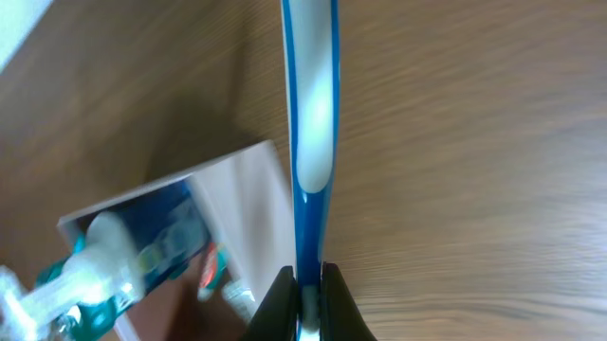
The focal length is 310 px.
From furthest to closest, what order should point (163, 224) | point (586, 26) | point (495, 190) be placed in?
point (163, 224) > point (495, 190) > point (586, 26)

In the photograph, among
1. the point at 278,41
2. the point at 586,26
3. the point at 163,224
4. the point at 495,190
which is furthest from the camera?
the point at 163,224

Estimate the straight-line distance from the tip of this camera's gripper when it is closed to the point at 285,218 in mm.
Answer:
172

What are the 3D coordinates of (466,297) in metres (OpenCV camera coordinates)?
(0.130, 0.101, 0.241)

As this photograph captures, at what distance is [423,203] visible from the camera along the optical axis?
0.23 m

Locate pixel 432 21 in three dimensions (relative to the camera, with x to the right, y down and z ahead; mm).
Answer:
(84, -94, 194)

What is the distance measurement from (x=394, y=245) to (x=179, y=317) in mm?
277

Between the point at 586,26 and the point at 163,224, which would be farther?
the point at 163,224

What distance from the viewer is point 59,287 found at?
21.4cm

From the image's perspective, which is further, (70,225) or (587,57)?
(70,225)

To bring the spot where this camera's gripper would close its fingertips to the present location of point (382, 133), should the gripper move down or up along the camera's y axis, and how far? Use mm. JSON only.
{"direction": "up", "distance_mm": 62}

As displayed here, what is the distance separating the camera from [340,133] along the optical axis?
0.795 ft

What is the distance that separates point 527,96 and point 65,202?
1.841 ft

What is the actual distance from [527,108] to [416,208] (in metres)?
0.10

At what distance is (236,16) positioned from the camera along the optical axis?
24.8cm

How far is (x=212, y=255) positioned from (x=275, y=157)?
13.1cm

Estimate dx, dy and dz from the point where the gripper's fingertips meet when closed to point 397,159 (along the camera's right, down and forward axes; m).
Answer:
(0.073, -0.042, 0.136)

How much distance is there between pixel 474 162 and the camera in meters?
0.21

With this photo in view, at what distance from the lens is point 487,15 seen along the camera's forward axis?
0.18 meters

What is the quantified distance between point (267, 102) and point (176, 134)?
0.12 meters

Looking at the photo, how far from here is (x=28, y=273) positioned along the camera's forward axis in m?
0.59

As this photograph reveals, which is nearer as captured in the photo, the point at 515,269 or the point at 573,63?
the point at 573,63

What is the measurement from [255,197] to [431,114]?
0.465ft

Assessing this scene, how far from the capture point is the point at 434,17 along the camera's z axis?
0.19 metres

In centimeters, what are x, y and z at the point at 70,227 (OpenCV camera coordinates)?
(-21.9, 5.6, 29.0)

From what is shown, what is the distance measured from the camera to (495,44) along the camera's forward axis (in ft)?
0.60

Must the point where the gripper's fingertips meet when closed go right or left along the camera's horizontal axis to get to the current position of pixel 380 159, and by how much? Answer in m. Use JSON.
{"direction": "right", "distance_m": 0.062}
